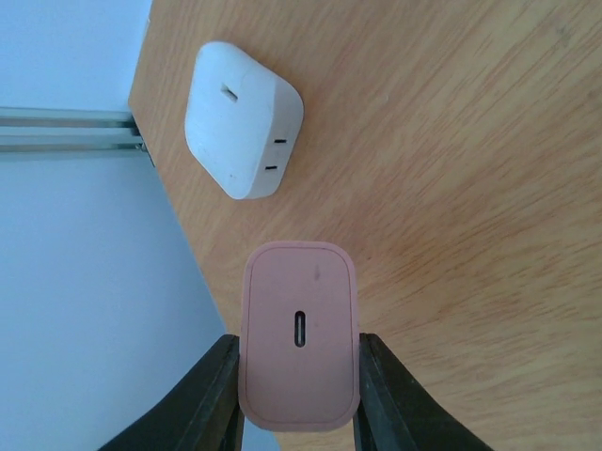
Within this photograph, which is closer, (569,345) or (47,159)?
(569,345)

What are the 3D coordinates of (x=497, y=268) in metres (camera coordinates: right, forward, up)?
(0.057, 0.104, -0.013)

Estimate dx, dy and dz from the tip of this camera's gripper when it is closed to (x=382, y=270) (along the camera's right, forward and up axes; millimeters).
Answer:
(30, 39, 17)

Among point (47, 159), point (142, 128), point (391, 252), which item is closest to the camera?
point (391, 252)

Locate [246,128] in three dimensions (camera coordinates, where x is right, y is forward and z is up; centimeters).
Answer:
(-2.1, 15.3, 3.9)

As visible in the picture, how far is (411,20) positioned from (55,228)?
0.908 feet

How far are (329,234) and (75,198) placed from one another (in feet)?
0.784

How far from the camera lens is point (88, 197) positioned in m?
0.298

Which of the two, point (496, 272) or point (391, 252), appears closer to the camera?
point (496, 272)

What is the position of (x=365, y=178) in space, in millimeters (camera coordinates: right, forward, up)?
(24, 133, 16)

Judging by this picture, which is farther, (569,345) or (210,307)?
(210,307)

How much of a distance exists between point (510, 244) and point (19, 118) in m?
0.340

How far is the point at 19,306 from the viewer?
23.6 centimetres

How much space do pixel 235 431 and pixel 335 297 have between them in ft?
0.128

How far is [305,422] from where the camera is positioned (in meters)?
0.079

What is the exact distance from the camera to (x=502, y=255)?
0.102 m

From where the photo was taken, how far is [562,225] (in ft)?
0.298

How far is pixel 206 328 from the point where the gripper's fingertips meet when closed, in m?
0.215

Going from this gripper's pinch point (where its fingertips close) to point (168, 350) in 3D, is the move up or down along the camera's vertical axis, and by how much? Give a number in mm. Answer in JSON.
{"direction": "down", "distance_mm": 60}

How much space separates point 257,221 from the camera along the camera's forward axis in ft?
0.611

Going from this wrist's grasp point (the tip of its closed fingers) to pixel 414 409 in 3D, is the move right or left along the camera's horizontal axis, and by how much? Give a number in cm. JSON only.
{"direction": "right", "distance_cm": 1.9}

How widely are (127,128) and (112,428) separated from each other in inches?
9.58

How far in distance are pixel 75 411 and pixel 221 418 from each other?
0.205 metres

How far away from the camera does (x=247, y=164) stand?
0.514 ft

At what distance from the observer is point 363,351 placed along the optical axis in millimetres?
85

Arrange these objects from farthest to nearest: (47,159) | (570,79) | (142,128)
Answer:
(47,159), (142,128), (570,79)

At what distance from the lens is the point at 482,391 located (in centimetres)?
11.3
